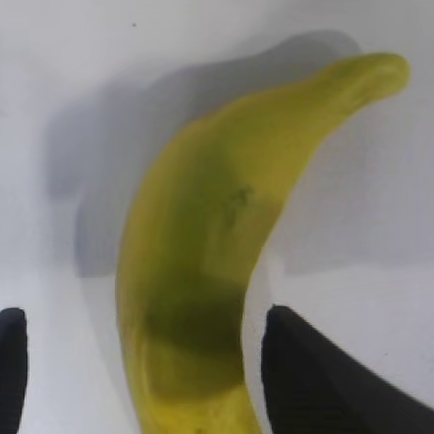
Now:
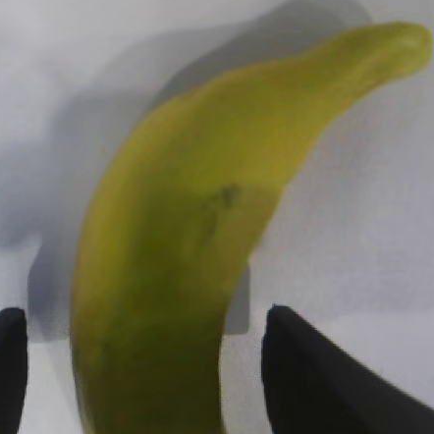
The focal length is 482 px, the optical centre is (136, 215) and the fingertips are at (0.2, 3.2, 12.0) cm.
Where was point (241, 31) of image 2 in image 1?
[253, 63]
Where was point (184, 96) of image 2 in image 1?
[206, 118]
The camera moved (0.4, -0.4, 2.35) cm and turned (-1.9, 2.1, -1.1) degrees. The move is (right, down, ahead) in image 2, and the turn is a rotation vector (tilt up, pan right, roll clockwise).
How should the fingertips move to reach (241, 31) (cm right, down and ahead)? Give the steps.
Same point in image 1: (253, 63)
Lens distortion: small
Corrected for the turn = (253, 63) rotated by (1.9, -2.1, 1.1) degrees = (239, 49)
Disparity in y = 49 - 31 = 18 px
Pixels from centre = 49 - 215 = -166 px
Depth = (focal length * move down - pixels from centre * move ahead) / disparity = (482 * (-0.4) - (-166) * 2.35) / 18 = (-192.8 - (-390.1)) / 18 = 197.3 / 18 = 11.0 cm
Right of the camera = (x - centre x) * depth / focal length = (241 - 136) * 11.0 / 482 = 2.4 cm
Down from the camera = (y - centre y) * depth / focal length = (31 - 215) * 11.0 / 482 = -4.2 cm
Offset = (right, down, depth) - fingertips = (2.4, -4.2, 11.0) - (0.2, 3.2, 12.0) = (2.2, -7.4, -1.0) cm
If I closed now, would that point be between the fingertips? no
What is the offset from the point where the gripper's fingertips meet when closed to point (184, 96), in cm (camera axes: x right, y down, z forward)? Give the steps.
Same point in image 1: (206, 118)
Lens distortion: small
Corrected for the turn = (206, 118) rotated by (1.9, -2.1, 1.1) degrees = (190, 103)
Disparity in y = 103 - 96 = 7 px, too small to triangulate
Depth: about 10.1 cm
Right of the camera = (x - centre x) * depth / focal length = (184 - 136) * 10.1 / 482 = 1.0 cm
Down from the camera = (y - centre y) * depth / focal length = (96 - 215) * 10.1 / 482 = -2.5 cm
Offset = (right, down, depth) - fingertips = (1.0, -2.5, 10.1) - (0.2, 3.2, 12.0) = (0.8, -5.7, -1.9) cm
If I closed now, would that point be between the fingertips? no
